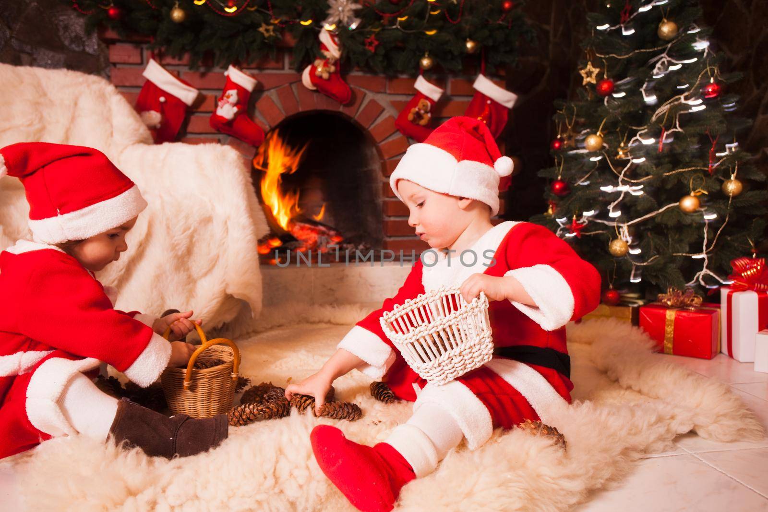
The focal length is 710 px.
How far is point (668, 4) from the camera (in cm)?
187.8
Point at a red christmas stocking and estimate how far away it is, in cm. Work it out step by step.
Location: (163, 102)
Edge pixels: (153, 59), (167, 141)
Apparent size = sqrt((167 - 153)^2 + (141 - 59)^2) = 83 px
Physical size: about 25.2 cm
Distance = focal length * physical size / apparent size = 710 * 25.2 / 83 = 215.6 cm
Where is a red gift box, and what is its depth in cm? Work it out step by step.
Location: (683, 329)
Edge pixels: (640, 319), (720, 337)
Apparent size = sqrt((720 - 640)^2 + (337 - 319)^2) = 82 px
Physical size: about 20.5 cm
Distance = focal length * physical size / apparent size = 710 * 20.5 / 82 = 177.5 cm
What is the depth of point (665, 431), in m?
1.238
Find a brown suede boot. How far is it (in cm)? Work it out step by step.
Location: (166, 431)
Edge pixels: (112, 424), (226, 437)
Apparent size = sqrt((226 - 112)^2 + (437 - 424)^2) = 115 px
Physical size: about 18.8 cm
Distance = focal length * physical size / apparent size = 710 * 18.8 / 115 = 116.1 cm
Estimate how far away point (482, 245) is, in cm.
127.0
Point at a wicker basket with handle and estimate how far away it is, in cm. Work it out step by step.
Location: (441, 334)
Edge pixels: (381, 326), (492, 341)
Apparent size = sqrt((492 - 381)^2 + (341 - 326)^2) = 112 px
Physical size: about 17.8 cm
Distance = focal length * physical size / apparent size = 710 * 17.8 / 112 = 112.8 cm
